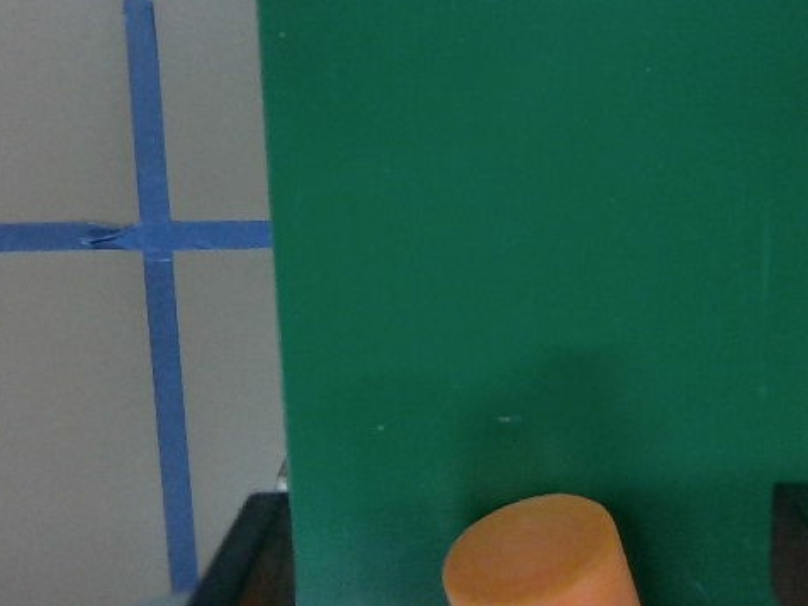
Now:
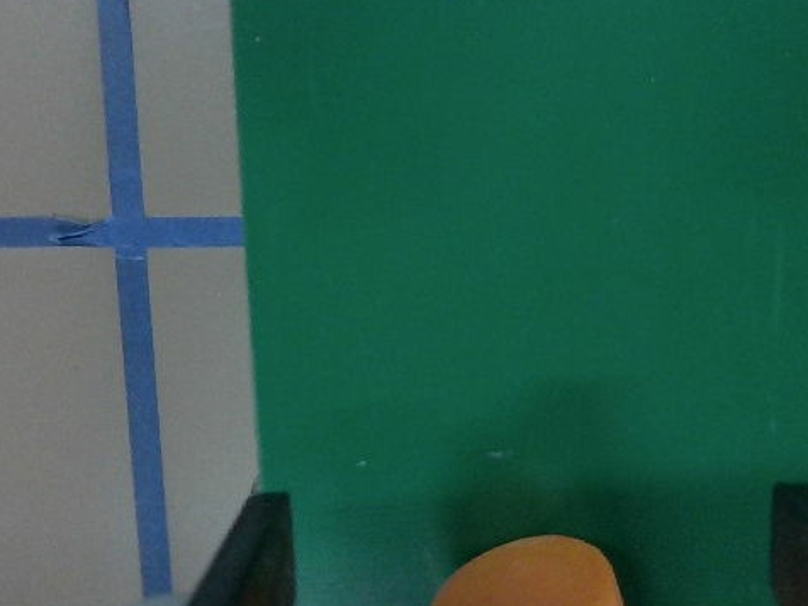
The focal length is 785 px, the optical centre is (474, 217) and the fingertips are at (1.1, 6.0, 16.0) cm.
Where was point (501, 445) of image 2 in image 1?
[509, 412]
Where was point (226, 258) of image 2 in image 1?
[249, 259]
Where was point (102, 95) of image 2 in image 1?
[130, 108]
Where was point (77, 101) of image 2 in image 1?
[105, 113]
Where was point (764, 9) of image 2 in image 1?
[751, 10]
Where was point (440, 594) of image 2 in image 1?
[454, 547]
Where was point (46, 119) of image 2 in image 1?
[77, 131]
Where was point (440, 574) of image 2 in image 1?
[454, 532]
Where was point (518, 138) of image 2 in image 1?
[524, 128]
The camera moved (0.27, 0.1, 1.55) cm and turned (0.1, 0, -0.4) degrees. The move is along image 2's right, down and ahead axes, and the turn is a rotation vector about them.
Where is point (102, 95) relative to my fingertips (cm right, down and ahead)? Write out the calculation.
In image 1: (130, 108)
Lens distortion: small
With the camera's turn undone = (130, 108) rotated by (-0.1, 0, 0.4) degrees = (131, 107)
Disparity in x = 131 − 102 = 29 px
Pixels from centre = 131 − 474 = -343 px
Depth = (focal length × move right − pixels from centre × move ahead) / disparity = (785 × 0.27 − (-343) × 1.55) / 29 = (211.95 − (-531.65)) / 29 = 743.6 / 29 = 25.6 cm
Right of the camera = (x − centre x) × depth / focal length = (102 − 474) × 25.6 / 785 = -12.1 cm
Down from the camera = (y − centre y) × depth / focal length = (95 − 217) × 25.6 / 785 = -4.0 cm
Offset = (right, down, depth) − fingertips = (-12.1, -4.0, 25.6) − (1.1, 6.0, 16.0) = (-13.2, -10.0, 9.6) cm
Between the fingers? no
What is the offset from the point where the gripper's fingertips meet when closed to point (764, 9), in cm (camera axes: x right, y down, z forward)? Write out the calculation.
In image 1: (751, 10)
Lens distortion: small
With the camera's turn undone = (751, 10) rotated by (-0.1, 0, 0.4) degrees = (752, 13)
Disparity in x = 752 − 764 = -12 px
Pixels from centre = 752 − 474 = 278 px
Depth = (focal length × move right − pixels from centre × move ahead) / disparity = (785 × 0.27 − 278 × 1.55) / (-12) = (211.95 − 430.9) / (-12) = -218.95 / (-12) = 18.2 cm
Right of the camera = (x − centre x) × depth / focal length = (764 − 474) × 18.2 / 785 = 6.7 cm
Down from the camera = (y − centre y) × depth / focal length = (9 − 217) × 18.2 / 785 = -4.8 cm
Offset = (right, down, depth) − fingertips = (6.7, -4.8, 18.2) − (1.1, 6.0, 16.0) = (5.6, -10.8, 2.2) cm
Between the fingers? no
